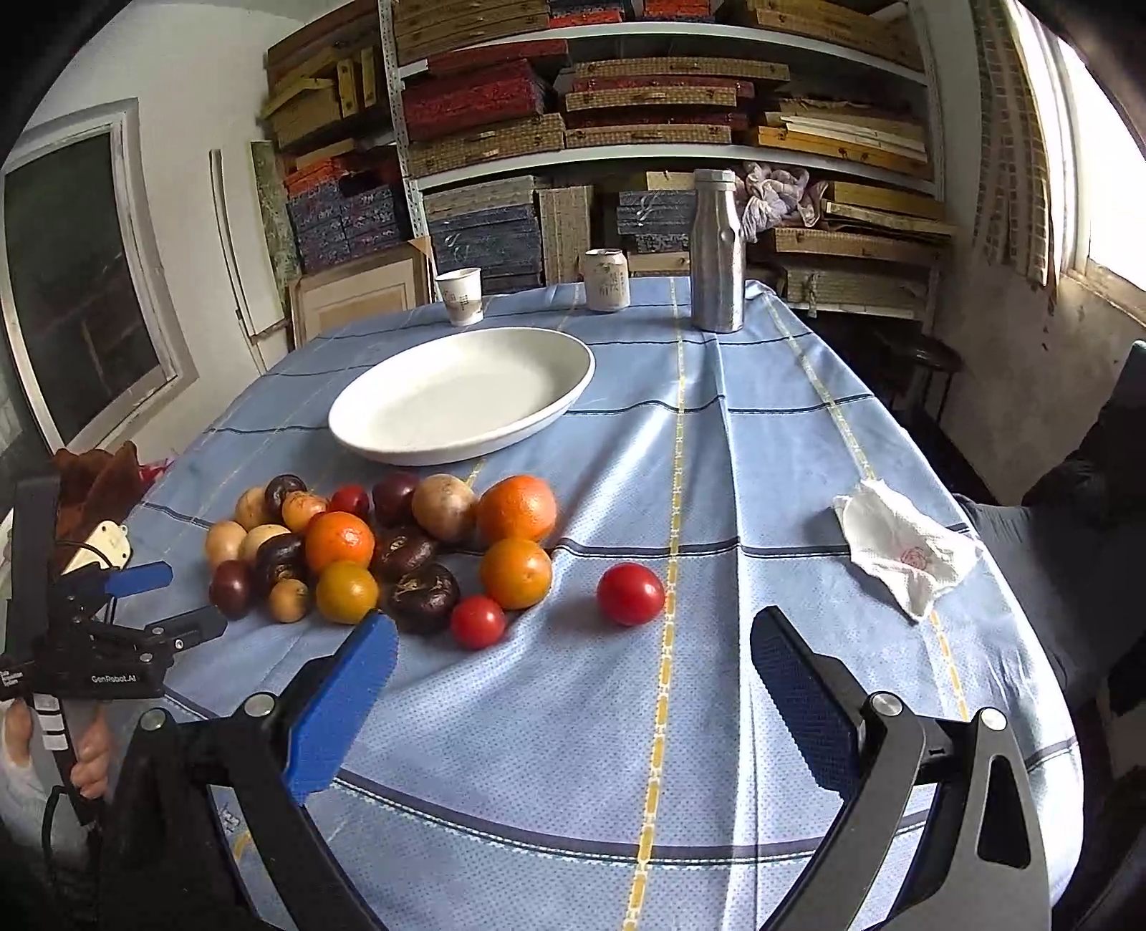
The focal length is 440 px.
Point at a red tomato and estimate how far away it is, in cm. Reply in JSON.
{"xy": [630, 593], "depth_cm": 20.2}
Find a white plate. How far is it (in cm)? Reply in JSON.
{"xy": [463, 395], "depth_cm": 42.5}
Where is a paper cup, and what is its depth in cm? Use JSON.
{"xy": [459, 286], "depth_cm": 60.2}
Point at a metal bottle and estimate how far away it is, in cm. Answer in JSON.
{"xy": [718, 240], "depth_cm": 44.4}
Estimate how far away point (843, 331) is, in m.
1.314
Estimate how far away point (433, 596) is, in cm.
21.4
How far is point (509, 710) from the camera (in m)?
0.178
